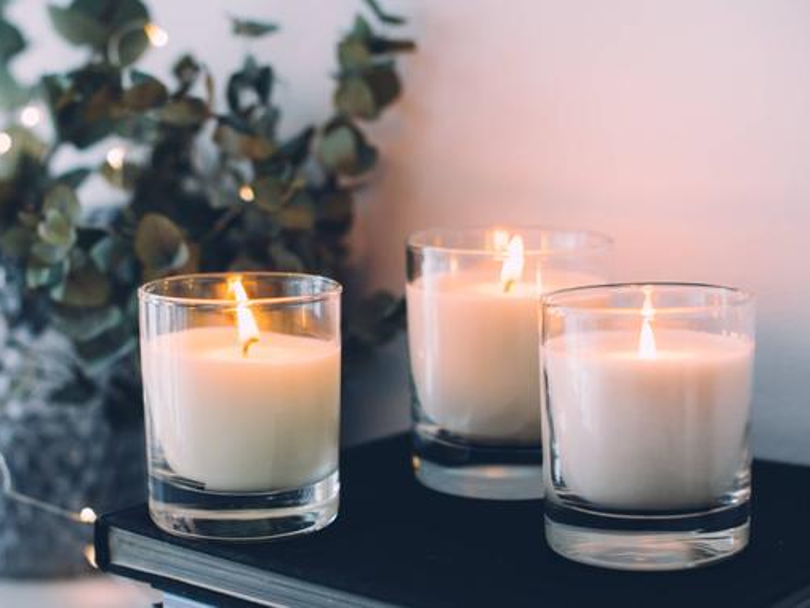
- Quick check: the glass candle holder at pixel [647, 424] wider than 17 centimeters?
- No
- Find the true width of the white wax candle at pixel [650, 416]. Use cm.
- Approximately 6.7 centimeters
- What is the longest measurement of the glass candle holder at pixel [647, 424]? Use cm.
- Approximately 9.9 centimeters
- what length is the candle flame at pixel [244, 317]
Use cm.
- Approximately 2.8 centimeters
